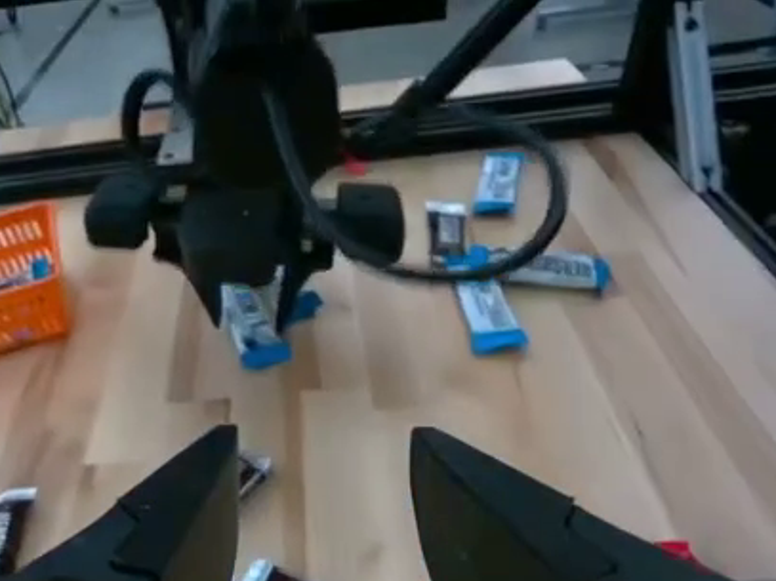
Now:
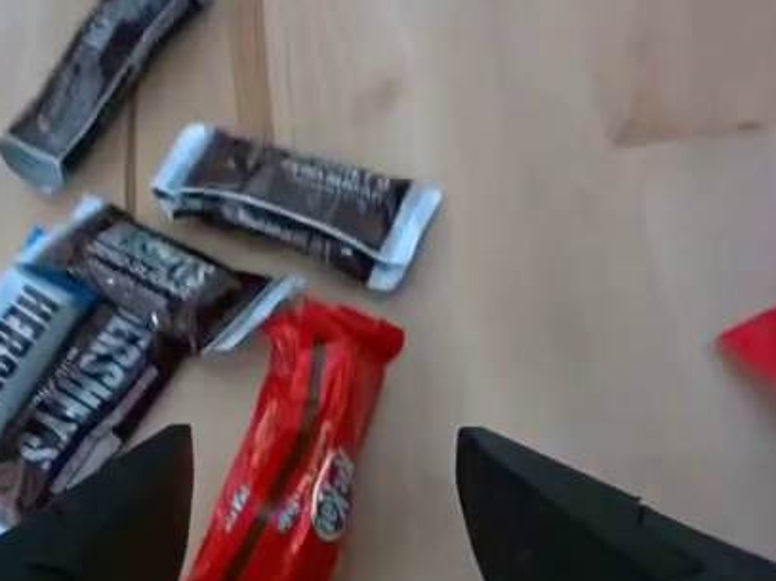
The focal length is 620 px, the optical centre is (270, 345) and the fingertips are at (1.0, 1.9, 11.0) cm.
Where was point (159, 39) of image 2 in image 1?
[241, 498]
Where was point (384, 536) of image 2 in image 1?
out of view
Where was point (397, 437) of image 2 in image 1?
out of view
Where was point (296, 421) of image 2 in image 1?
out of view
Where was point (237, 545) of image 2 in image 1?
out of view
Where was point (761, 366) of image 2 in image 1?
out of view
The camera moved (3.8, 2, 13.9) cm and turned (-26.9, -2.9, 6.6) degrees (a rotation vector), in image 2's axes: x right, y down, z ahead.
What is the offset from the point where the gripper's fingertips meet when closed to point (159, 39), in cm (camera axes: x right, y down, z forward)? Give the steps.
Same point in image 1: (241, 498)
Lens distortion: small
With the camera's turn undone = (241, 498) rotated by (26.9, 2.9, -6.6) degrees = (274, 203)
Parallax in y = 203 − 39 = 164 px
Pixels from centre = 203 − 345 = -142 px
Depth = (focal length × move down − pixels from centre × move ahead) / parallax = (620 × 2 − (-142) × 13.9) / 164 = (1240 − (-1973.8)) / 164 = 3213.8 / 164 = 19.6 cm
Right of the camera = (x − centre x) × depth / focal length = (159 − 270) × 19.6 / 620 = -3.5 cm
Down from the camera = (y − centre y) × depth / focal length = (39 − 345) × 19.6 / 620 = -9.7 cm
From the fingertips = (right, down, depth) − fingertips = (-3.5, -9.7, 19.6) − (1.0, 1.9, 11.0) = (-4.5, -11.6, 8.6) cm
Would the fingertips close on that exact spot? no
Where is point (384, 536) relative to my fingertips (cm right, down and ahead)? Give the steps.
Same point in image 1: out of view, so can't triangulate
Depth by eye ≈ 14.1 cm
Right of the camera = (x − centre x) × depth / focal length = (384 − 270) × 14.1 / 620 = 2.6 cm
Down from the camera = (y − centre y) × depth / focal length = (536 − 345) × 14.1 / 620 = 4.3 cm
From the fingertips = (right, down, depth) − fingertips = (2.6, 4.3, 14.1) − (1.0, 1.9, 11.0) = (1.6, 2.4, 3.1) cm
Would the fingertips close on that exact spot? no
